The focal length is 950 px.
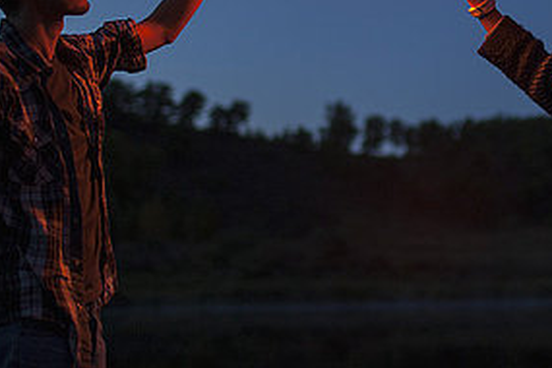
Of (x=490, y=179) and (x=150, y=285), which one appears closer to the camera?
(x=150, y=285)

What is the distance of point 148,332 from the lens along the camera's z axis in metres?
10.4

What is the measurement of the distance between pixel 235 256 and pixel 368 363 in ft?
24.3

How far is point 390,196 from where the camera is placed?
1948cm

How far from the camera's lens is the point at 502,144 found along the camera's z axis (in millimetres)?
20377

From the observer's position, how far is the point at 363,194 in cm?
1969

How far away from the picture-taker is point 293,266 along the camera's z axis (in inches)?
579

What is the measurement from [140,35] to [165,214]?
1394 centimetres

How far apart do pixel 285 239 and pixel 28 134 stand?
15.0m

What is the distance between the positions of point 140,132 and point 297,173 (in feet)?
11.5

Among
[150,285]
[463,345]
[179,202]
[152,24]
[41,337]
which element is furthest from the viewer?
[179,202]

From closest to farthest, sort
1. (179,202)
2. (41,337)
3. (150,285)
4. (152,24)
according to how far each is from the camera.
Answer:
1. (41,337)
2. (152,24)
3. (150,285)
4. (179,202)

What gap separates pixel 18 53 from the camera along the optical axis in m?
1.37

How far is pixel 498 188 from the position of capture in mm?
18357

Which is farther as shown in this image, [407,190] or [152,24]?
[407,190]

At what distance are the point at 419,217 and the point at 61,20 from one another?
17133 millimetres

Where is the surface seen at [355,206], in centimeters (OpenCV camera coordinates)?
(160, 45, 1910)

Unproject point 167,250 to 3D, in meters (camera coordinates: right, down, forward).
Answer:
(-1.64, 1.01, 14.89)

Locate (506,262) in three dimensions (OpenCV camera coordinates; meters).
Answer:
(3.68, 1.26, 15.03)

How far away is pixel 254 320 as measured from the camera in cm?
1150

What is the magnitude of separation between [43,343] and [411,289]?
41.9 ft

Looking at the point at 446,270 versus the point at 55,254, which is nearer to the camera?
the point at 55,254

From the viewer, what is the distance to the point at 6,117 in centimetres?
130
